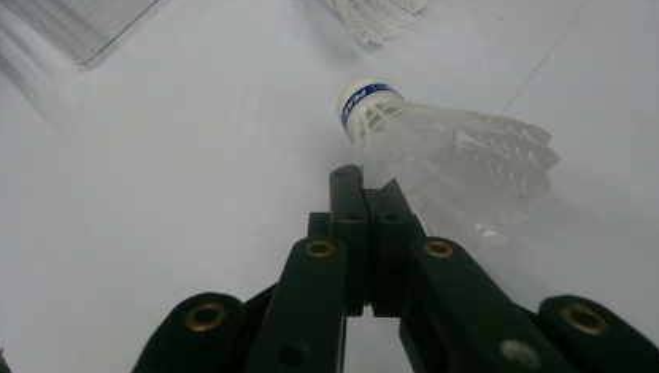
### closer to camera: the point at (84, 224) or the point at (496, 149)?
The point at (496, 149).

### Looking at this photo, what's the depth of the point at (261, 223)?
17 cm.

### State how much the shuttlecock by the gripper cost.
Can't tell from the photo

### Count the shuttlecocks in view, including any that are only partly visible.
Two

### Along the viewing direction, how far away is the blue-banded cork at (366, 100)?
13 cm.

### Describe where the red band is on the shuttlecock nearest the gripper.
The band around that shuttlecock's base is blue, not red.

